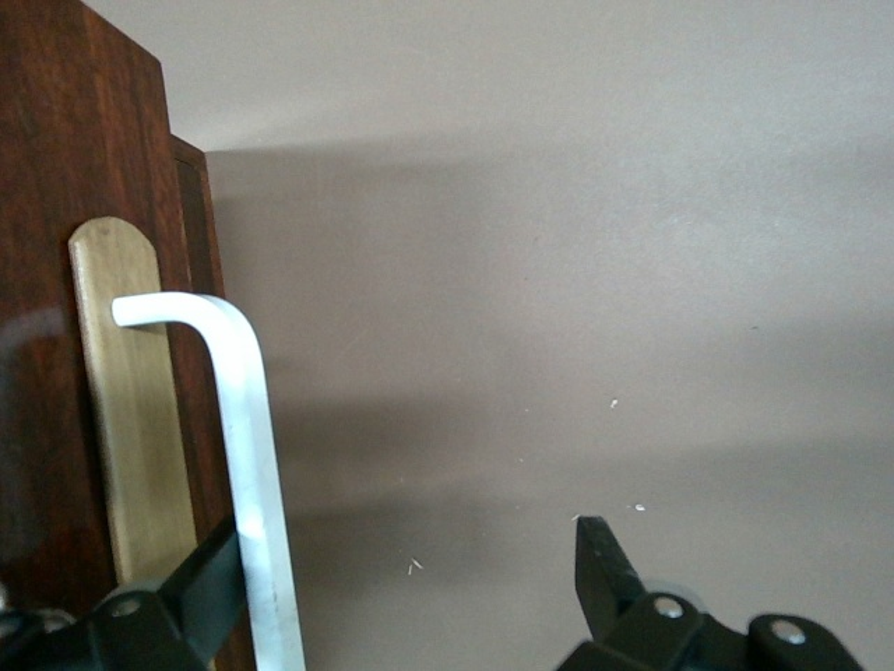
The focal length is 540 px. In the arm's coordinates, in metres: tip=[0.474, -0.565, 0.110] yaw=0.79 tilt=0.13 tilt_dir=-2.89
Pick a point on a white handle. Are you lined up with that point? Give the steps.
White handle: at (228, 334)
Going straight down, the gripper lands at: (457, 454)
Gap right in the image ≈ -0.039 m
Gap up in the image ≈ 0.065 m
Image right, in the arm's axes = (cos(yaw), sin(yaw)) = (cos(0.79), sin(0.79)) = (0.704, 0.710)
Image up, in the arm's axes = (-sin(yaw), cos(yaw)) = (-0.710, 0.704)
Move = gap right × image right + gap up × image up = -0.039 × (0.704, 0.710) + 0.065 × (-0.710, 0.704) = (-0.074, 0.018) m
New position = tip + move = (0.474, -0.565) + (-0.074, 0.018) = (0.400, -0.547) m
Length of the move = √((-0.074)² + 0.018²) = 0.076 m
Lined up (within 0.02 m)? 0.076 ≥ 0.02, so no
